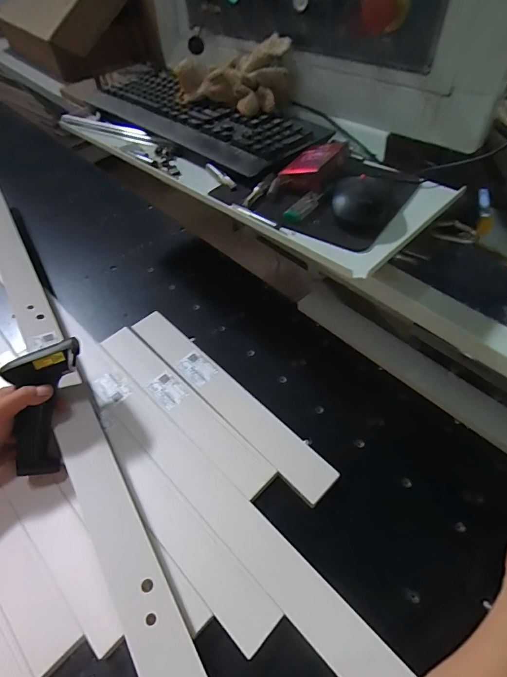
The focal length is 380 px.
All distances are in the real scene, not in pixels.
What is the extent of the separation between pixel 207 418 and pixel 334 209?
31.0 centimetres

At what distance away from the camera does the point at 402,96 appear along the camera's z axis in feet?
1.54

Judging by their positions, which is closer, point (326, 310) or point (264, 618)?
point (264, 618)

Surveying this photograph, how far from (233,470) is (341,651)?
8.11 inches

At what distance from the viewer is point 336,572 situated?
0.42 metres

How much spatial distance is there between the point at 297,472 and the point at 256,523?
0.254 ft

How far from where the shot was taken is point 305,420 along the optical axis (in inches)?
21.01

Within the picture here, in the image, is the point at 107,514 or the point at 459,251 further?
the point at 459,251

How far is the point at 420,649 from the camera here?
370 millimetres

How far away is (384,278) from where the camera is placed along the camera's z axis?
491mm

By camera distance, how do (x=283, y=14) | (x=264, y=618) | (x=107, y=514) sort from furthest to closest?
(x=283, y=14) > (x=107, y=514) > (x=264, y=618)

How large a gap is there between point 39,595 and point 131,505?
0.398 feet

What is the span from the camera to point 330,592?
39.5 cm

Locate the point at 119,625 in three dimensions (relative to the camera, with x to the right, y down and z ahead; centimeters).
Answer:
(-13.3, 28.4, 37.9)

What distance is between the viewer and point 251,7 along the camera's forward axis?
0.55 metres

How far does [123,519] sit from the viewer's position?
1.457ft

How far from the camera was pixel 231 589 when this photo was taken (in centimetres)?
40.0

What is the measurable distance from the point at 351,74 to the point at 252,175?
0.18 metres

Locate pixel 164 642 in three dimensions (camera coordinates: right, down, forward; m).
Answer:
(-0.088, 0.298, 0.375)

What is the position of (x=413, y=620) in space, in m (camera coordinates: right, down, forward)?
(0.163, 0.286, 0.388)

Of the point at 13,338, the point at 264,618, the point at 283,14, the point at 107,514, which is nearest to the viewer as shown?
the point at 264,618

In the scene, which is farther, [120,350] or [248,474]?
[120,350]

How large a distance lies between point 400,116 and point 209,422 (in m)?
0.47
